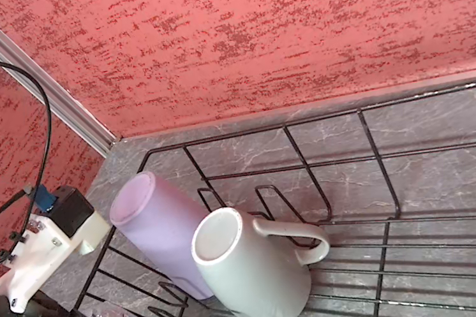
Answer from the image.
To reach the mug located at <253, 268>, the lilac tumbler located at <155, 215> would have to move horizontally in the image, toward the right.
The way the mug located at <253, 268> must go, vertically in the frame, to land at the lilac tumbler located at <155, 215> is up.
